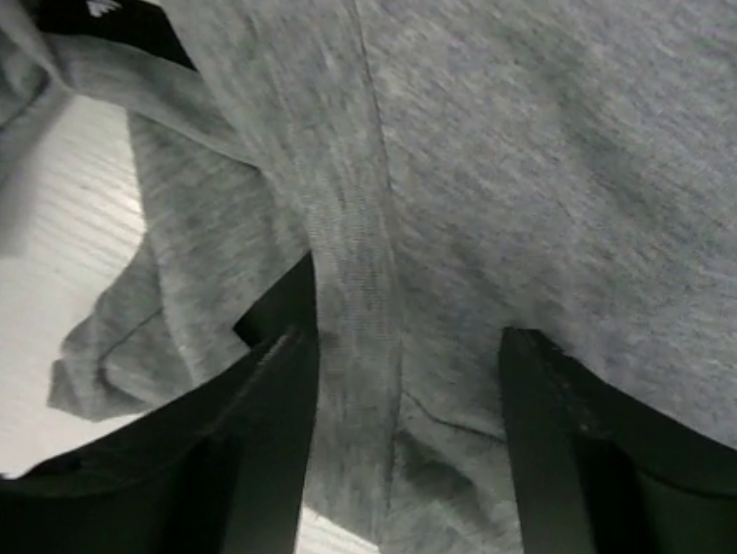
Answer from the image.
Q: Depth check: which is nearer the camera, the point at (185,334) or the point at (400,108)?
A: the point at (400,108)
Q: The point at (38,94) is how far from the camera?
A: about 17.4 cm
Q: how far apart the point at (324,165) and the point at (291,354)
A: about 4.0 cm
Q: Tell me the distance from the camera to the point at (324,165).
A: about 14.1 cm
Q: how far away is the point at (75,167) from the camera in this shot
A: about 18.1 cm
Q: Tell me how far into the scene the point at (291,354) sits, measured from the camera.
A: about 12.6 cm
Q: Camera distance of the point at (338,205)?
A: about 14.3 cm
